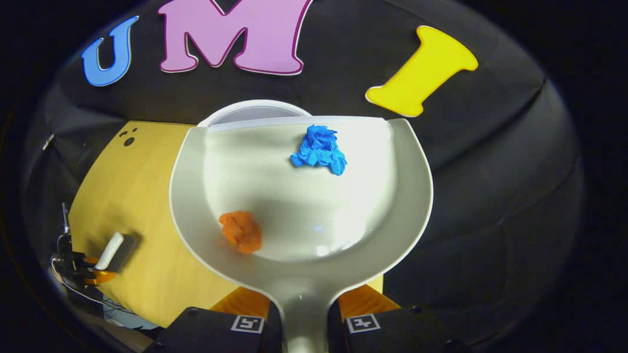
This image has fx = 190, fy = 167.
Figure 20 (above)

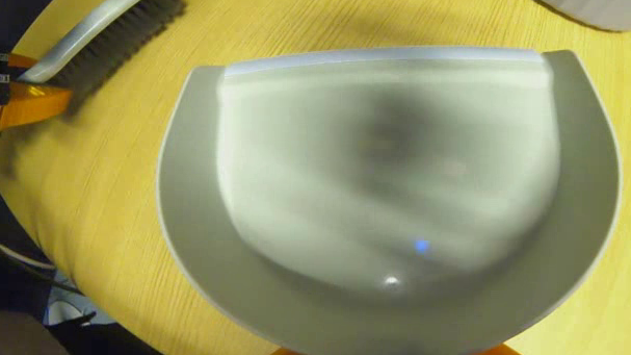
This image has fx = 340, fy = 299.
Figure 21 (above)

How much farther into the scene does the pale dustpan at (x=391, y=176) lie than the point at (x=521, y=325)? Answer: 6.9 cm
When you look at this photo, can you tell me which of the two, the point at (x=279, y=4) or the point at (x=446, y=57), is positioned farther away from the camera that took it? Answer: the point at (x=279, y=4)
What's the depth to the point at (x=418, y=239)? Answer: 15.1 cm
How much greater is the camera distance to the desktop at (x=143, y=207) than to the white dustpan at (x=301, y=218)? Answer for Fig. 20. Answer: 9.3 cm
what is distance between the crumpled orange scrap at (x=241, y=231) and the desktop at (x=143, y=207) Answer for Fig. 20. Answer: 29.3 cm
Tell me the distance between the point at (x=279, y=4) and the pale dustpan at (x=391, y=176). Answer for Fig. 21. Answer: 17.3 cm
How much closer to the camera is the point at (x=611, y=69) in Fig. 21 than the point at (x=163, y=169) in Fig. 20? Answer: 13.7 cm
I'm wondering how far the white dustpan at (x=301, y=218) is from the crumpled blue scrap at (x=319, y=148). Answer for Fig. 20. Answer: 7.1 cm
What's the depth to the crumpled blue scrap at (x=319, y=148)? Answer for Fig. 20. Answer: 16.4 cm
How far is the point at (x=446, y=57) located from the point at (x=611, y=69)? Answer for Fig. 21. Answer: 15.9 cm
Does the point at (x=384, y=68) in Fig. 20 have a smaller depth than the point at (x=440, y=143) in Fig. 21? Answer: no
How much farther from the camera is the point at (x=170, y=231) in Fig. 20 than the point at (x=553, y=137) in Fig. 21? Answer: 11.5 cm
